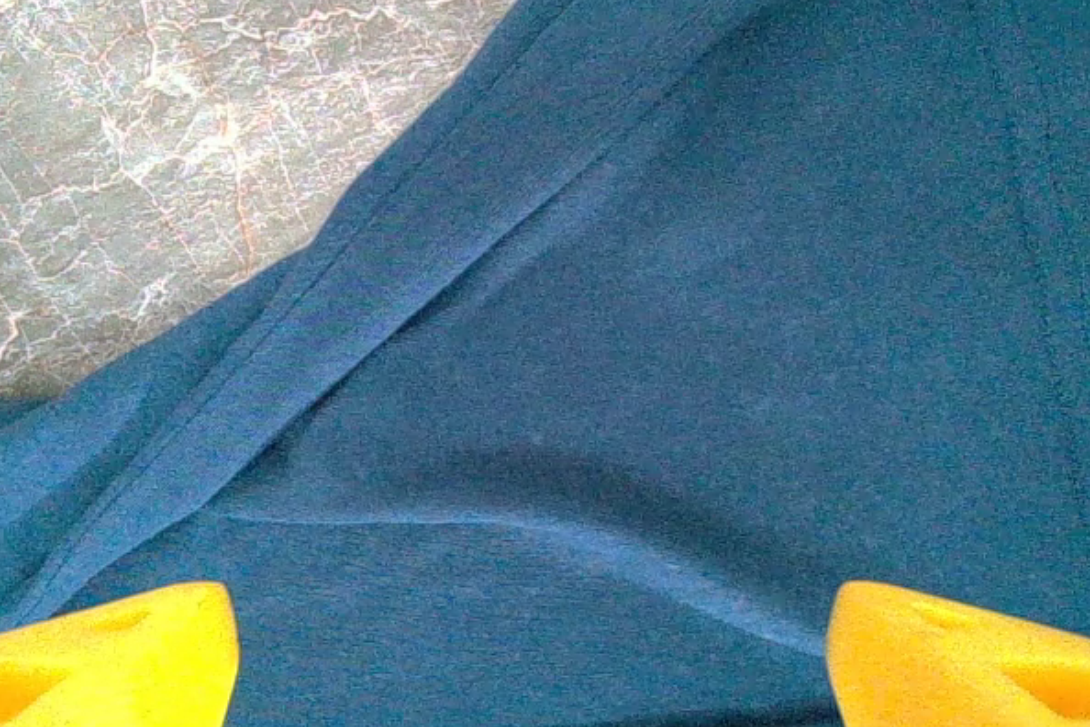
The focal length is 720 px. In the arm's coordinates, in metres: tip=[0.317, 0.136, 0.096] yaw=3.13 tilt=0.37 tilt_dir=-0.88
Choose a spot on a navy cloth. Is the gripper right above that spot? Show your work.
Navy cloth: pixel (707, 324)
Going straight down, the gripper lands at: (612, 439)
Offset right in the picture: about 0.021 m
Offset up in the picture: about 0.028 m
Picture right, in the arm's axes = (cos(yaw), sin(yaw)) = (cos(3.13), sin(3.13)) = (-1.000, 0.012)
Picture up, in the arm's axes = (-sin(yaw), cos(yaw)) = (-0.012, -1.000)
Move = offset right * picture right + offset up * picture up = 0.021 * (-1.000, 0.012) + 0.028 * (-0.012, -1.000) = (-0.021, -0.028) m
New position = tip + move = (0.317, 0.136) + (-0.021, -0.028) = (0.296, 0.108) m
Distance to move = sqrt((-0.021)^2 + (-0.028)^2) = 0.035 m
Lined up (within 0.02 m)? 0.035 >= 0.02, so no
